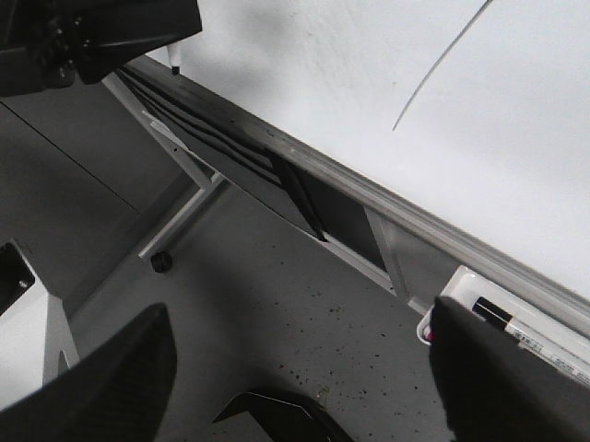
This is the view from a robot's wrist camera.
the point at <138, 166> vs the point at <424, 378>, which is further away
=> point at <138, 166>
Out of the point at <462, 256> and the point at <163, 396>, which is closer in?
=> point at <163, 396>
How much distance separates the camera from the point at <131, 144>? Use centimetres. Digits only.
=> 119.3
